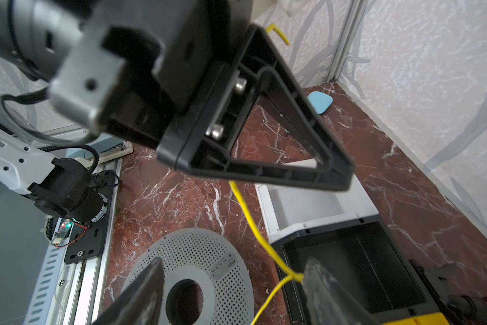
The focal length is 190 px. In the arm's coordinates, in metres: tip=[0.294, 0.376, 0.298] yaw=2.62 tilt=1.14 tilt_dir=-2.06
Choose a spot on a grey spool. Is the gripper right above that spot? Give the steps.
Grey spool: at (200, 258)
Going straight down, the gripper lands at: (240, 300)
Offset right in the image ≈ -0.063 m
Offset up in the image ≈ 0.053 m
Image right, in the arm's axes = (cos(yaw), sin(yaw)) = (cos(2.62), sin(2.62)) = (-0.867, 0.498)
Image up, in the arm's axes = (-sin(yaw), cos(yaw)) = (-0.498, -0.867)
Move = offset right × image right + offset up × image up = -0.063 × (-0.867, 0.498) + 0.053 × (-0.498, -0.867) = (0.028, -0.077) m
Target = tip + move = (0.294, 0.376) + (0.028, -0.077) = (0.322, 0.299) m
Distance to move = √(0.028² + (-0.077)²) = 0.082 m
Lined up (within 0.02 m)? 0.082 ≥ 0.02, so no
